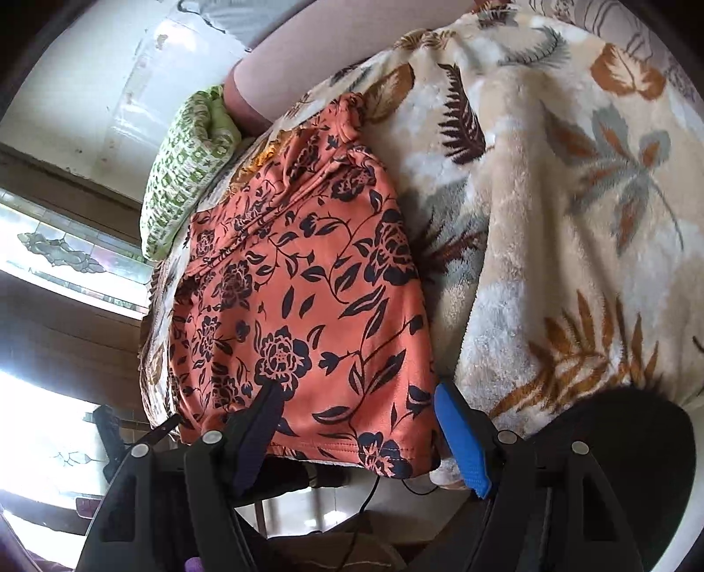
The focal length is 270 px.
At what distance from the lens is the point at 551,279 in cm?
13.3

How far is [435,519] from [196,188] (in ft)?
3.408

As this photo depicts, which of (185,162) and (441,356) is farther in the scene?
(185,162)

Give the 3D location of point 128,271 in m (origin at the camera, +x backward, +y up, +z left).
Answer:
(-0.942, 0.186, 1.097)

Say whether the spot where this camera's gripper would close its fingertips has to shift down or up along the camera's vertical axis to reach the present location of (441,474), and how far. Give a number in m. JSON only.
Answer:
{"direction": "down", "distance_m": 0.089}

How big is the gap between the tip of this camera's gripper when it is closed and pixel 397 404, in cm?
3.9

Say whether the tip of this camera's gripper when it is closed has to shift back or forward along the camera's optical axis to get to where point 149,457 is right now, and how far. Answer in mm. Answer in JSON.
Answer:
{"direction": "back", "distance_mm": 70}

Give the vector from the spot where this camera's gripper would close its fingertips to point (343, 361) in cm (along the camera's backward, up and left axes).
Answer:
(-6.3, -0.1, 1.1)

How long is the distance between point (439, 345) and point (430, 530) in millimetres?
605

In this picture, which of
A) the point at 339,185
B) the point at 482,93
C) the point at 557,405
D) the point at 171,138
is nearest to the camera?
the point at 557,405

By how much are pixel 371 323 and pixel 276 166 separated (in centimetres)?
33.2

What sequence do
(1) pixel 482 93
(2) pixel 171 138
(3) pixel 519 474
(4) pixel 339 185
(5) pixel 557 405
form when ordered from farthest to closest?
(2) pixel 171 138 > (4) pixel 339 185 > (1) pixel 482 93 > (5) pixel 557 405 > (3) pixel 519 474

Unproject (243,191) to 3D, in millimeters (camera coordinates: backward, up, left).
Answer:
(-424, 214, 205)

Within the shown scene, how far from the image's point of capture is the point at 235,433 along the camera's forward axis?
0.076 m

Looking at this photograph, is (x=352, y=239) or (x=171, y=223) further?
(x=171, y=223)

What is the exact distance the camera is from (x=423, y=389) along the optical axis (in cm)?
14.5

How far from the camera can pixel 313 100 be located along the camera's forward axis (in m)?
0.442

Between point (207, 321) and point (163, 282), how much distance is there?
20.72 inches

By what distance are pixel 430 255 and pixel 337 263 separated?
0.267 feet

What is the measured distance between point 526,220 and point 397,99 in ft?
0.929

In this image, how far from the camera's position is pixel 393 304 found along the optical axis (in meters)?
0.174

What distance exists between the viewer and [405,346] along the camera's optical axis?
0.161 metres

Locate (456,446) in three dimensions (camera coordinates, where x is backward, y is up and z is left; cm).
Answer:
(-8.5, -4.9, -3.6)

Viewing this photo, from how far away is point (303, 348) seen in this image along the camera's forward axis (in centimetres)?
22.5

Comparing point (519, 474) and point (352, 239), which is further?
point (352, 239)

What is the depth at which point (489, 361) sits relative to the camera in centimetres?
14.4

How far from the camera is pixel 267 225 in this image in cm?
34.8
